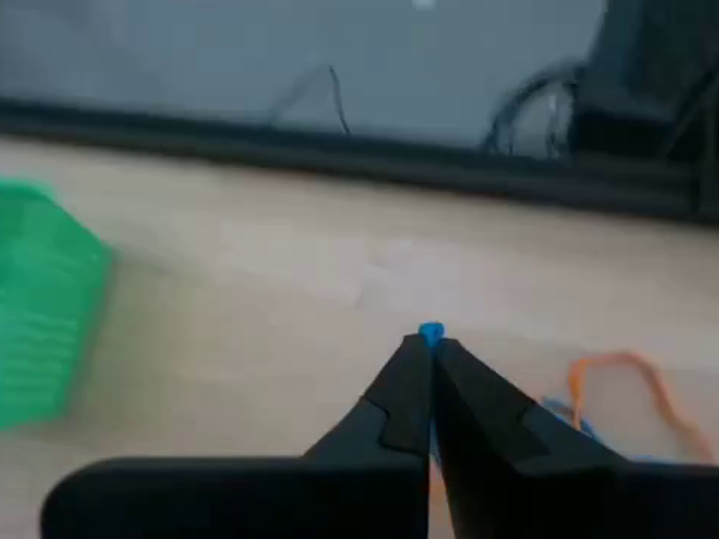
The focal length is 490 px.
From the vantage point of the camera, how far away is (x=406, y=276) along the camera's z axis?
23.3cm

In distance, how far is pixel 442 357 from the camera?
0.09 m

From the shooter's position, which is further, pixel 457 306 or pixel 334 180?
pixel 334 180

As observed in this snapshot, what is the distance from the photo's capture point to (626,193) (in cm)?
20.5

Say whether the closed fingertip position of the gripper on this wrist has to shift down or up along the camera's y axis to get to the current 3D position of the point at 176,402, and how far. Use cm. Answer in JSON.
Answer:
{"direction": "down", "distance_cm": 4.5}

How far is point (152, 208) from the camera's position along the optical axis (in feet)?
0.90

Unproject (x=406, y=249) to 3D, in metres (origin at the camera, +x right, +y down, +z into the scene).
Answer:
(0.023, -0.010, 0.236)

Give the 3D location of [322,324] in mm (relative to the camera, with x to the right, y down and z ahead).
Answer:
(-17, 26, 236)

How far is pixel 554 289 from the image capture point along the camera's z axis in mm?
215

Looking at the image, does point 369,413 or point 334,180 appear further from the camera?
point 334,180

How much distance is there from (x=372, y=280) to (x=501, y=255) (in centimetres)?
6.2

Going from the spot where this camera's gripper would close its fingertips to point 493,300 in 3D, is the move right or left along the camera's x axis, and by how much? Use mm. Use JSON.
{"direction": "right", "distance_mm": 44}

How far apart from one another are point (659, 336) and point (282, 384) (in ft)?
0.56

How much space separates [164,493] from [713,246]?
0.24 meters

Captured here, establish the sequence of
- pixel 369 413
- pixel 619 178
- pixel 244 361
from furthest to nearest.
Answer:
pixel 244 361
pixel 619 178
pixel 369 413

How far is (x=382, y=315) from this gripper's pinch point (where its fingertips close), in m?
0.12

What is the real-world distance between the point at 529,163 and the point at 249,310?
0.496 feet

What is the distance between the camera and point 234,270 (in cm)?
25.4

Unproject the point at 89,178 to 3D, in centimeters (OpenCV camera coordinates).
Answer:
(-15.6, -5.2, 29.0)

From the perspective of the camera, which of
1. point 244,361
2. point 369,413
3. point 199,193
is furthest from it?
point 199,193

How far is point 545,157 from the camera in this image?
0.22 m

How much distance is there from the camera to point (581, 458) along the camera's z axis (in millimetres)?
56

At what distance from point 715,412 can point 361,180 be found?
18.8 centimetres

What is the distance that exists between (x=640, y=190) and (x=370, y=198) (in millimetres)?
124

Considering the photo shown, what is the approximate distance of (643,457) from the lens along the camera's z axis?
18.9 cm

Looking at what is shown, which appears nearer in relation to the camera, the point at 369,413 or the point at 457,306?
the point at 369,413

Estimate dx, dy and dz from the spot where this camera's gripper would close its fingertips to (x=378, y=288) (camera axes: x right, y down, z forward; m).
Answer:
(-0.008, -0.010, 0.126)
